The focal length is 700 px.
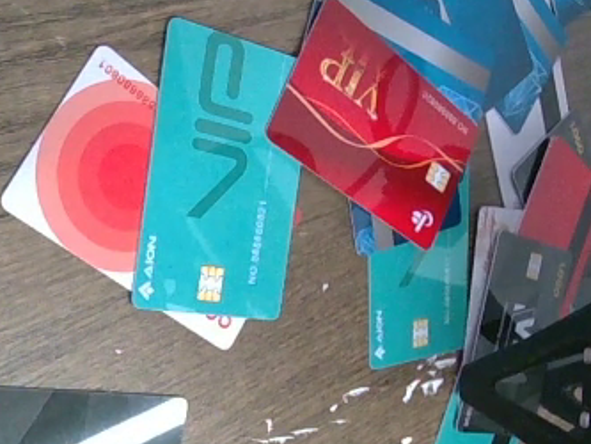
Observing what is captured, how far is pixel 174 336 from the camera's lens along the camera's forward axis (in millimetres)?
210

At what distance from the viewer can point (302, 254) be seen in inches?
9.41

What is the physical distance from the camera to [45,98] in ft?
0.607

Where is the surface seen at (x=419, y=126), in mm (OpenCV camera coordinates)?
(45, -34, 267)

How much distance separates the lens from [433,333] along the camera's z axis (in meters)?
0.280

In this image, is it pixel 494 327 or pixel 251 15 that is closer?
pixel 251 15

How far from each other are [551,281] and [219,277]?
17.6 centimetres

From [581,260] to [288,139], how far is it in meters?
0.180

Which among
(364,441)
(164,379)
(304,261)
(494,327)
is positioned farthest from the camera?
(494,327)

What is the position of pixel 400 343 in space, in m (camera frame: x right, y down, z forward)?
(0.040, 0.047, 0.269)

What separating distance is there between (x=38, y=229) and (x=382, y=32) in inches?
5.50

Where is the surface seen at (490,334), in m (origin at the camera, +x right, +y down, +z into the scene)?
(0.082, 0.048, 0.299)

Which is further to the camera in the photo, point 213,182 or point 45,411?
point 213,182

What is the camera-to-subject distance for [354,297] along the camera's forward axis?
0.833 ft

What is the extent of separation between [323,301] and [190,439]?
0.067m

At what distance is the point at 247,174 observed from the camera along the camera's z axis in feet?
0.733

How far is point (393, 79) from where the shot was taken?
0.846 feet

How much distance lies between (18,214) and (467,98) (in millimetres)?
179

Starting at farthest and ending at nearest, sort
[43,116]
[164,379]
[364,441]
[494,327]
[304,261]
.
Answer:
[494,327]
[364,441]
[304,261]
[164,379]
[43,116]

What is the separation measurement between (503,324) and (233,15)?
17.4 centimetres

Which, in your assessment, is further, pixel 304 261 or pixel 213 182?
pixel 304 261

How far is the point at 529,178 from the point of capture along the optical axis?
31.3 cm

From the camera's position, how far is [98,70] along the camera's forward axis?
0.194 m
